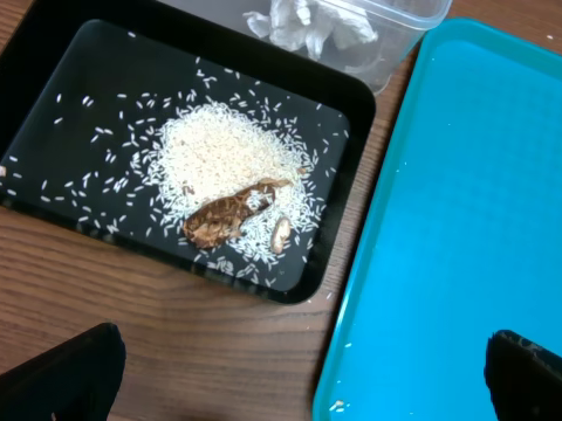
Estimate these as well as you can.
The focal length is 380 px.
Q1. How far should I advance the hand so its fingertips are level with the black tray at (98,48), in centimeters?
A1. 27.2 cm in the pointing direction.

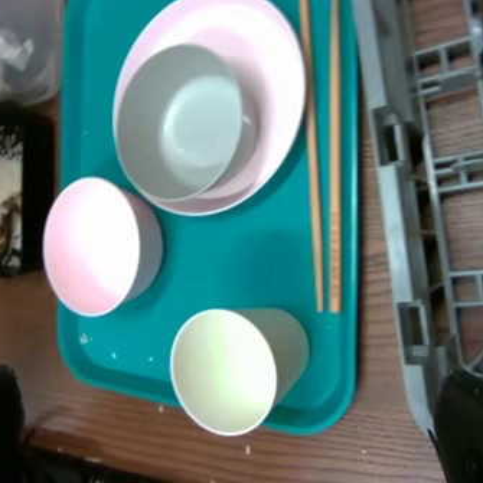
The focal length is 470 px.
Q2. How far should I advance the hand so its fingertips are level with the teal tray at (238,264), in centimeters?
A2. 25.9 cm in the pointing direction.

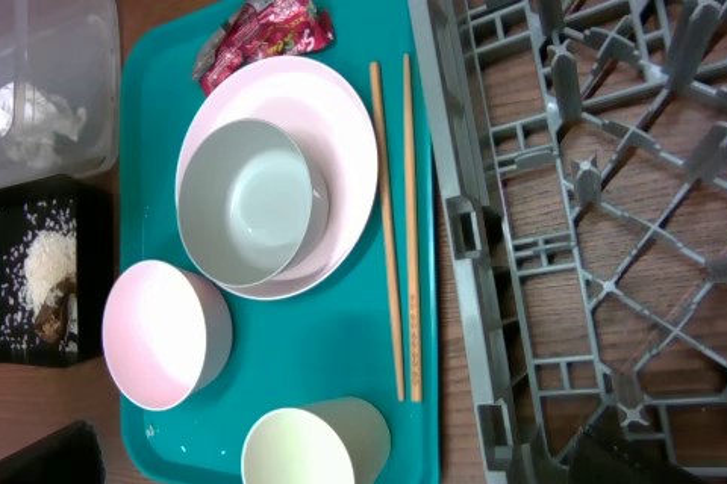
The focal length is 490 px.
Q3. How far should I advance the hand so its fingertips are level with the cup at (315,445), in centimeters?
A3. 15.0 cm in the pointing direction.

